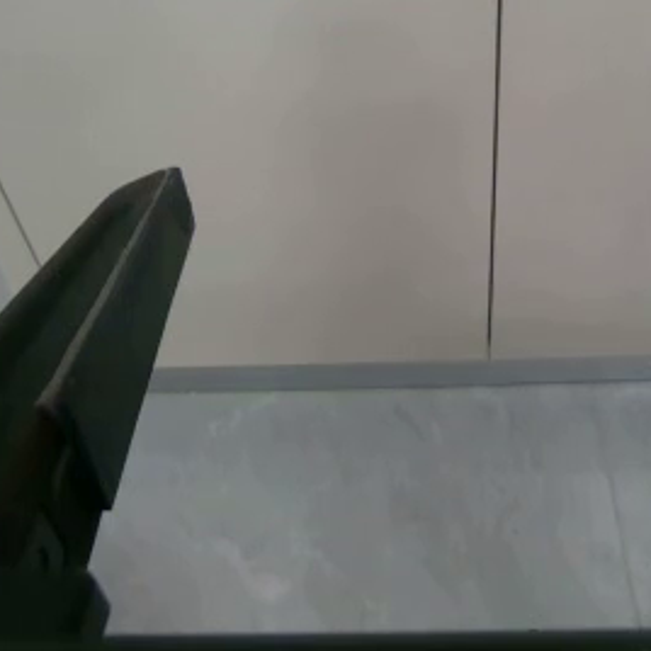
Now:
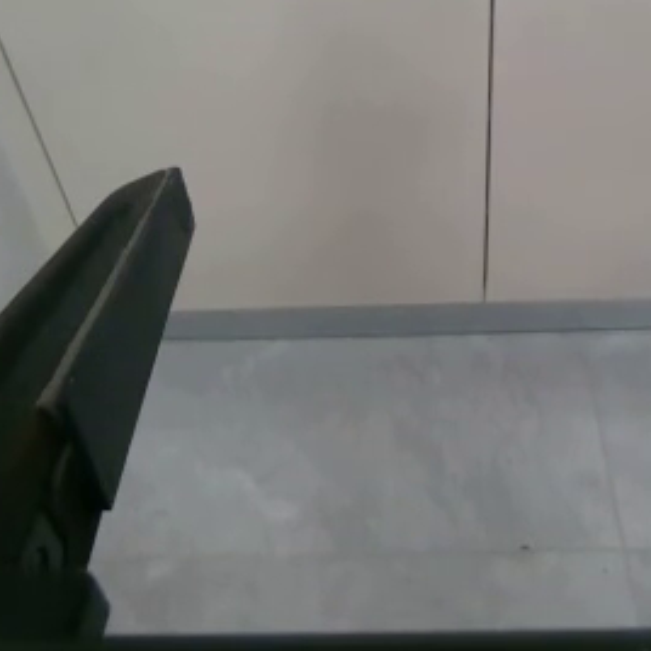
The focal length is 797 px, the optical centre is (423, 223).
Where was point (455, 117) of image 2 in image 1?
[458, 171]
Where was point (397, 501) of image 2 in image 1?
[394, 575]
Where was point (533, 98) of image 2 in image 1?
[543, 151]
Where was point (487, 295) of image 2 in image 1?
[491, 350]
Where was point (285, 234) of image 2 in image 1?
[273, 291]
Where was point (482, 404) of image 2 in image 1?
[486, 465]
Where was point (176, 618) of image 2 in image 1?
out of view
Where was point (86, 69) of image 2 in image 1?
[51, 121]
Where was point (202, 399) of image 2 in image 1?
[187, 458]
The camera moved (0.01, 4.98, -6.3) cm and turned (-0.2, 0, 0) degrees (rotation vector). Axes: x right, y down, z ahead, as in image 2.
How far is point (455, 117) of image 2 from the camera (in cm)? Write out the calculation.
In image 1: (458, 171)
Lens distortion: small
Corrected for the turn = (458, 171) rotated by (0.2, 0, 0) degrees = (458, 168)
Parallax in y = 168 - 117 = 51 px
Pixels from centre = 168 - 223 = -55 px
Depth = (focal length * move down - pixels from centre * move ahead) / parallax = (797 * 4.98 - (-55) * (-6.3)) / 51 = (3969.06 - 346.5) / 51 = 3622.56 / 51 = 71.0 cm
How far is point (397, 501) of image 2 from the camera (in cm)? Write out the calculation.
In image 1: (394, 575)
Lens distortion: small
Corrected for the turn = (394, 575) rotated by (0.2, 0, 0) degrees = (394, 572)
Parallax in y = 572 - 501 = 71 px
Pixels from centre = 572 - 223 = 349 px
Depth = (focal length * move down - pixels from centre * move ahead) / parallax = (797 * 4.98 - 349 * (-6.3)) / 71 = (3969.06 - (-2198.7)) / 71 = 6167.76 / 71 = 86.9 cm
